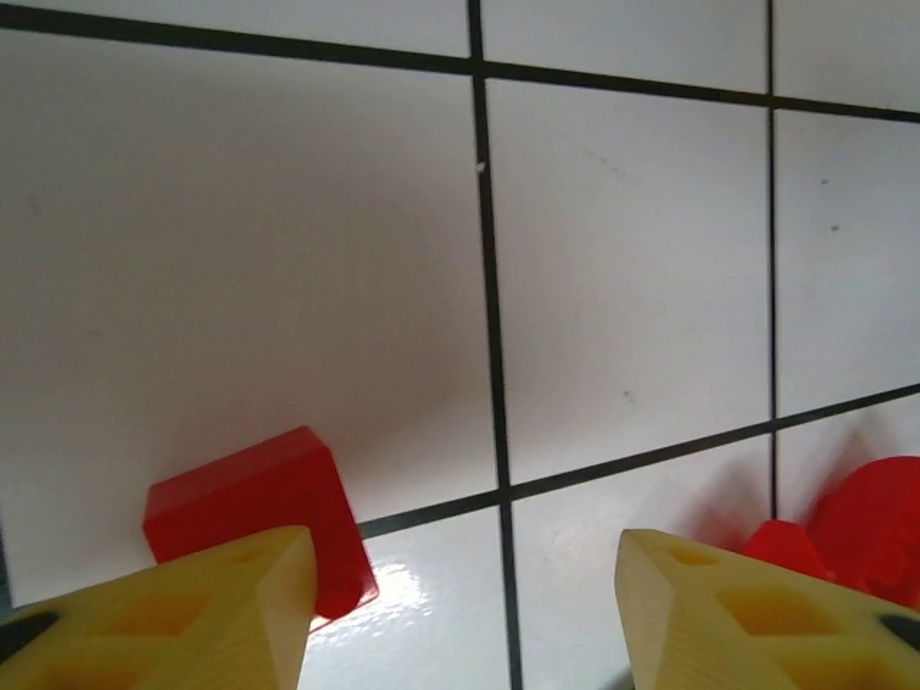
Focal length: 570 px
Taken left-right from the claw, the loose red brick at [259, 503] is located 3.5 cm to the left.
In the wrist view, the vertical jog that puts the tool tip in line with the loose red brick at [259, 503] is 0.6 cm up.
Projected onto the approach axis, the distance from the fingertips to the loose red brick at [259, 503] comes to 0.5 cm.
